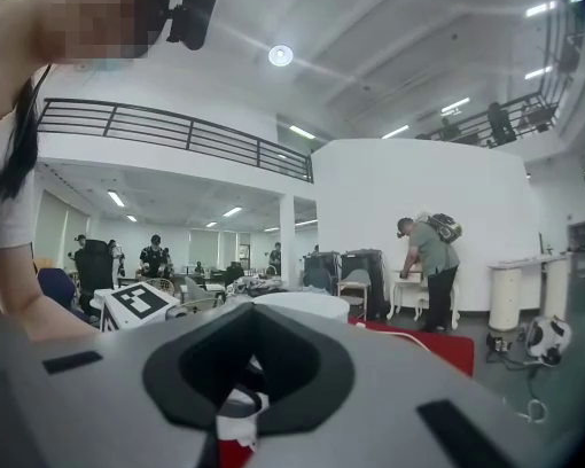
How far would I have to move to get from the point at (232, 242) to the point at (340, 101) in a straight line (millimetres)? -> Approximately 5355 mm
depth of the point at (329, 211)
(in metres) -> Approximately 3.620 m
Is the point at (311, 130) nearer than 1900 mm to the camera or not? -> No
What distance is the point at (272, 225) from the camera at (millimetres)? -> Approximately 5540 mm
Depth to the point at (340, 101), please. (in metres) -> Approximately 4.102 m
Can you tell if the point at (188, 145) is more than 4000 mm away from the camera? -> No
